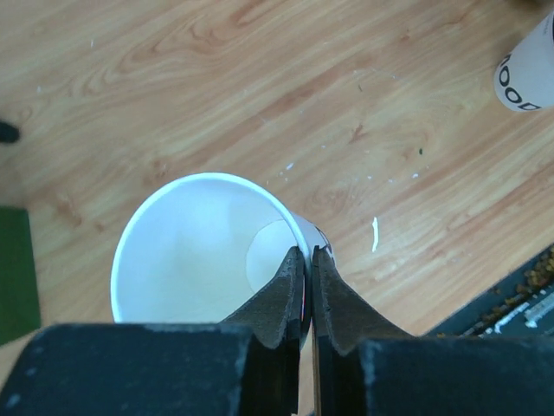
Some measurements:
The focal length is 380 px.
Q1. What's the camera's distance to point column 522, row 132? Round it. Don't use digits.
A1. Fourteen inches.

Q2. How far does the camera sit from point column 520, row 172? Round it. Don't use digits.
A2. Fourteen inches.

Q3. Please estimate how far point column 546, row 297 lies from point column 534, row 153. Round it. Don't use digits.
A3. Six inches.

Q4. Work out how far point column 28, row 225 is from the camera's viewpoint. Round it. Don't use digits.
A4. Fourteen inches.

Q5. Give me the depth of point column 467, row 330. Round it. Don't use digits.
A5. Fifteen inches.

Q6. Find the distance between point column 534, row 153 and the camera. Round it. Don't use digits.
A6. Fourteen inches.

